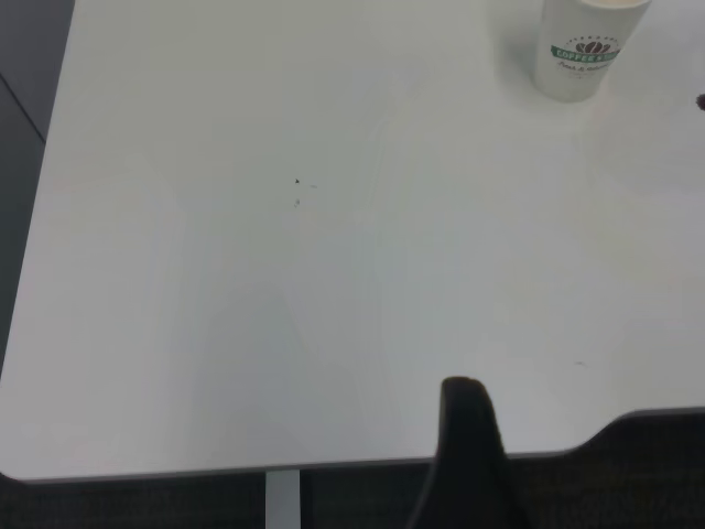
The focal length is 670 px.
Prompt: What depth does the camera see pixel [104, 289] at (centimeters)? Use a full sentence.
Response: The distance between the lens and pixel [104, 289] is 52.5 centimeters.

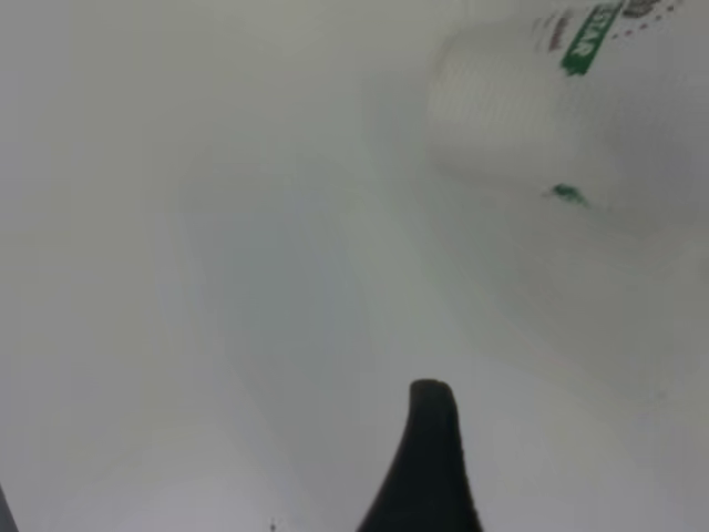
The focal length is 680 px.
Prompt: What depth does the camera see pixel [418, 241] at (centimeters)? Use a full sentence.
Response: The distance between the lens and pixel [418, 241] is 34.6 centimeters.

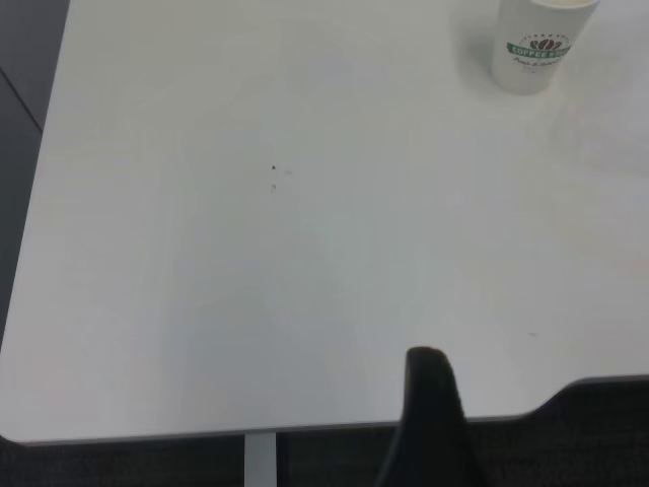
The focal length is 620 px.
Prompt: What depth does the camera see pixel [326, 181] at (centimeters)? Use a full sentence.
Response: The distance between the lens and pixel [326, 181] is 55.7 centimeters.

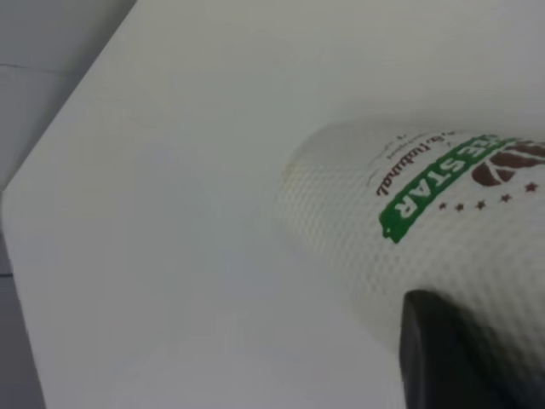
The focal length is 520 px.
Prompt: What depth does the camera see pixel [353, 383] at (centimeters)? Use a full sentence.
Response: The distance between the lens and pixel [353, 383] is 23.9 centimeters.

